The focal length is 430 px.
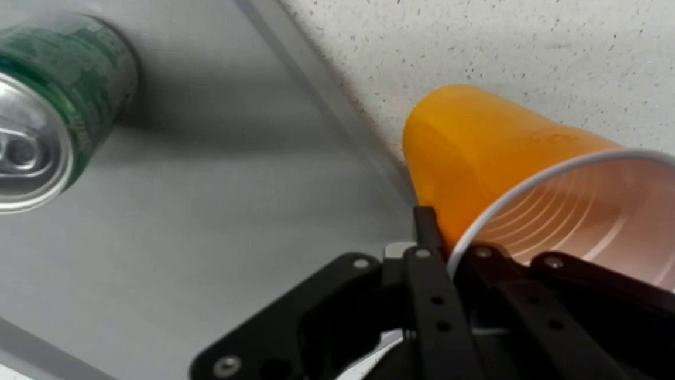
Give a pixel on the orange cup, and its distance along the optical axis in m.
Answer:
[502, 153], 0.137 m

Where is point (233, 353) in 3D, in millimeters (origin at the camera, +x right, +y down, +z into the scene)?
(-22, 34, 90)

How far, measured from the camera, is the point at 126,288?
0.310 m

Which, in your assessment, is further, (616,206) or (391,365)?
(616,206)

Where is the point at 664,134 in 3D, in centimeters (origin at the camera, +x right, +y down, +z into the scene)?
(23.8, -4.0, 30.5)

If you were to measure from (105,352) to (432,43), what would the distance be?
323mm

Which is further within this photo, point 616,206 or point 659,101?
point 659,101

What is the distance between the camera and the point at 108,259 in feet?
0.978

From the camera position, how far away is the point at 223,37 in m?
0.242

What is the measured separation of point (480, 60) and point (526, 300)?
20.3 cm

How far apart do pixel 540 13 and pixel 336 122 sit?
0.455ft

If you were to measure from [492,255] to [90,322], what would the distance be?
30.4 cm

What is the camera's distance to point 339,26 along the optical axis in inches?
9.77

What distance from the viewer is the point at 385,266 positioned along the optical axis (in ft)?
0.427

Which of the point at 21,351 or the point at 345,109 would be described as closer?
the point at 345,109

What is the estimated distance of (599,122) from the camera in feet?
0.964

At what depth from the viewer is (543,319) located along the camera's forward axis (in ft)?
0.296

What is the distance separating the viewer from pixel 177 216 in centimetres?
28.9
